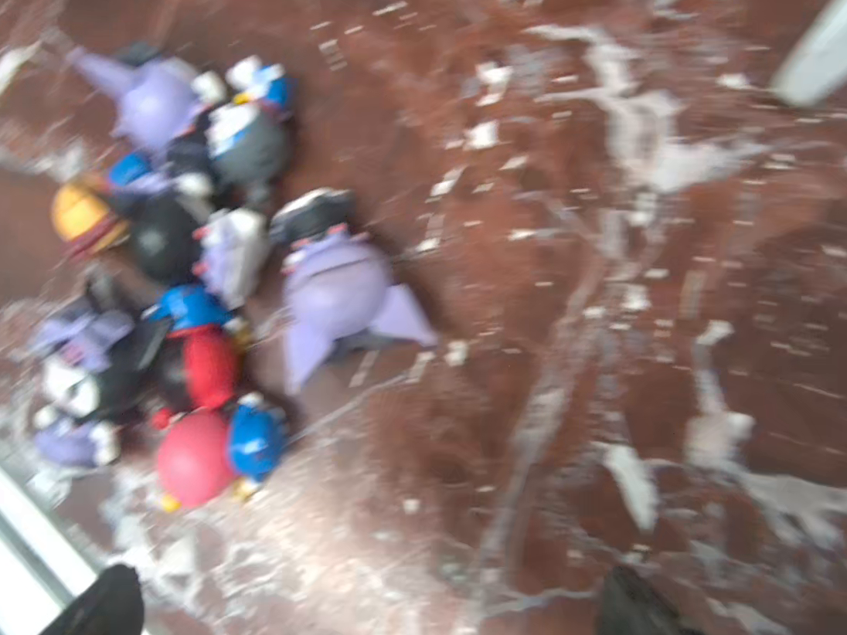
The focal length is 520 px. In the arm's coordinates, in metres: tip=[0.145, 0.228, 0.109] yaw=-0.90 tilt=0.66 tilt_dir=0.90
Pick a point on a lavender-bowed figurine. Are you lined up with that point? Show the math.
Lavender-bowed figurine: pixel (347, 305)
Going straight down, the gripper lands at: (404, 484)
Offset right in the picture ≈ -0.015 m
Offset up in the picture ≈ 0.059 m
Picture right, in the arm's axes = (cos(yaw), sin(yaw)) = (cos(-0.90), sin(-0.90)) = (0.622, -0.783)
Picture up, in the arm's axes = (-sin(yaw), cos(yaw)) = (0.783, 0.622)
Move = offset right * picture right + offset up * picture up = -0.015 * (0.622, -0.783) + 0.059 * (0.783, 0.622) = (0.037, 0.048) m
Goal = tip + move = (0.145, 0.228) + (0.037, 0.048) = (0.182, 0.276) m
Distance to move = sqrt(0.037^2 + 0.048^2) = 0.061 m
Lined up (within 0.02 m)? 0.061 >= 0.02, so no
